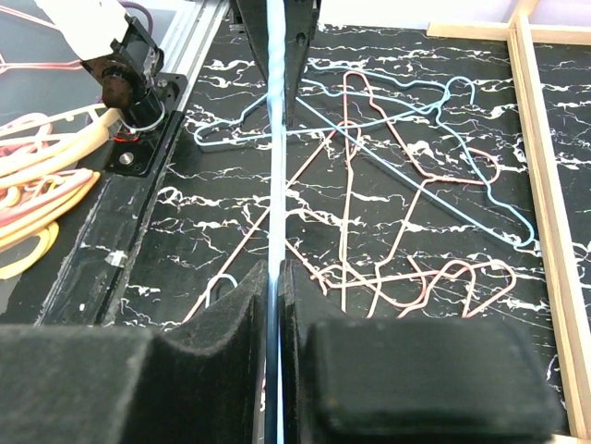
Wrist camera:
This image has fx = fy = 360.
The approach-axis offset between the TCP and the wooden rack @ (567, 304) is 3.6 in.
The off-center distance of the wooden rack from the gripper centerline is 11.7 in right.
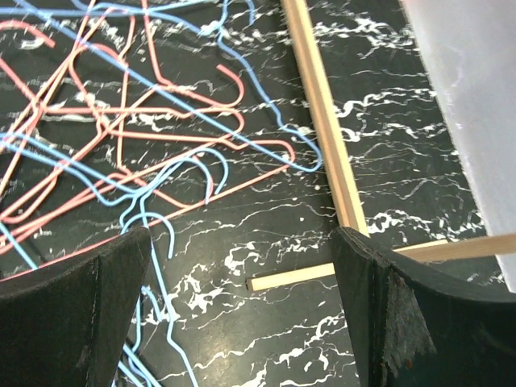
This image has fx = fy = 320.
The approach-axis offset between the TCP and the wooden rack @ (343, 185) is 6.7 in.
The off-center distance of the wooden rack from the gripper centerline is 4.4 in right.
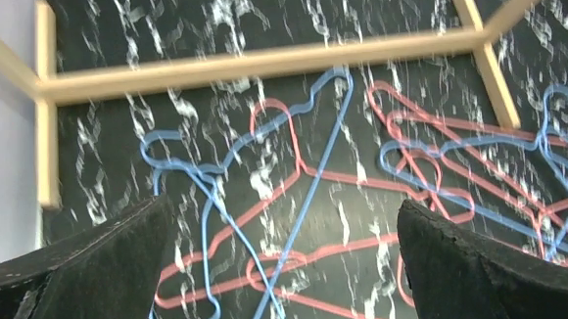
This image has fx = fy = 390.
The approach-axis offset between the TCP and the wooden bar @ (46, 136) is 8.7 in.
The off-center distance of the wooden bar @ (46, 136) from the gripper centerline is 11.0 in left.
